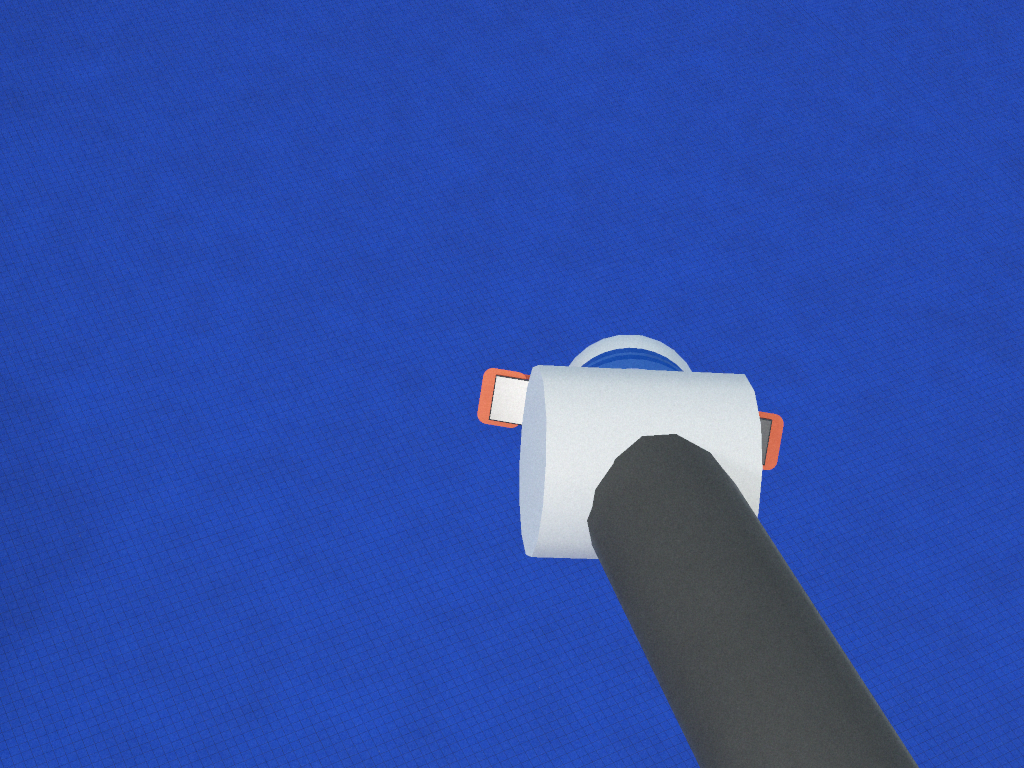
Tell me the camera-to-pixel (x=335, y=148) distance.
About 240 centimetres.
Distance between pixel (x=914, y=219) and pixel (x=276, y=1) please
About 104 centimetres.
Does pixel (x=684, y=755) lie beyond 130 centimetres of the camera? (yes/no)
Yes.
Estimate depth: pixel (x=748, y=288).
About 231 centimetres.
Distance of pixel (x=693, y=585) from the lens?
About 41 centimetres.
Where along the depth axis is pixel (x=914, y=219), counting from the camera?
About 245 centimetres.
